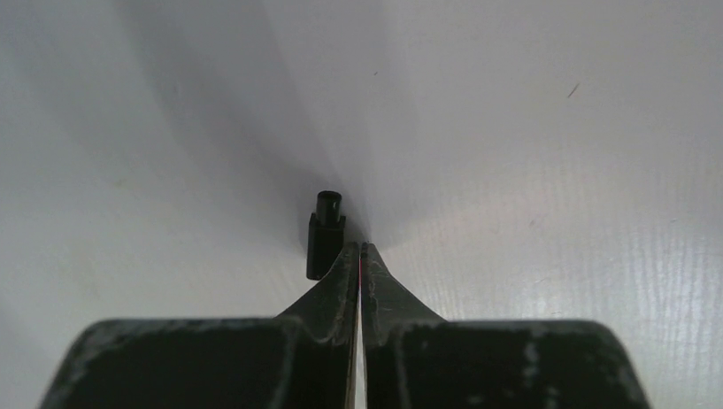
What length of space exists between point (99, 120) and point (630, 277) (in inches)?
8.38

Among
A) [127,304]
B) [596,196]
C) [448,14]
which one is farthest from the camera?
[127,304]

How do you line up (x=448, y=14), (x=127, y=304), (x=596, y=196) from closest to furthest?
1. (x=448, y=14)
2. (x=596, y=196)
3. (x=127, y=304)

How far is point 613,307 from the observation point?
0.541 feet

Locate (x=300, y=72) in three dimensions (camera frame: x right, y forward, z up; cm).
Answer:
(-2.0, 12.2, 4.2)

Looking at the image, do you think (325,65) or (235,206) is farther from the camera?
(235,206)

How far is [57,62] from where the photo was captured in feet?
0.40

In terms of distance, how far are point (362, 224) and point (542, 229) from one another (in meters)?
0.07

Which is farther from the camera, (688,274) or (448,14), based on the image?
(688,274)

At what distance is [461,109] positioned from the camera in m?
0.13

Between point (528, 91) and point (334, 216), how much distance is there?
0.259 feet

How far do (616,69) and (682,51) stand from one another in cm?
2.0

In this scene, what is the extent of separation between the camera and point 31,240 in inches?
5.84

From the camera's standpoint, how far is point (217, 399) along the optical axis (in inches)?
1.19

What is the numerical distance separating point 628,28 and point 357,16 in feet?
0.28

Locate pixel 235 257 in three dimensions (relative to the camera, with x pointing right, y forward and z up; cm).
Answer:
(-5.0, 15.2, -2.1)

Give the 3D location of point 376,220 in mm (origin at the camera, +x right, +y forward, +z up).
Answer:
(6, 146, -6)

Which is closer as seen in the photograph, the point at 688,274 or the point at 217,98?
the point at 217,98

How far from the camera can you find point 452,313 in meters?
0.17

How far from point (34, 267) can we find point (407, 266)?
5.96 inches

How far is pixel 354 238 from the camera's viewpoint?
0.488ft

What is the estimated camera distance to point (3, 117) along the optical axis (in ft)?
0.42

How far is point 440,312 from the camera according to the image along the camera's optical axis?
6.51 inches
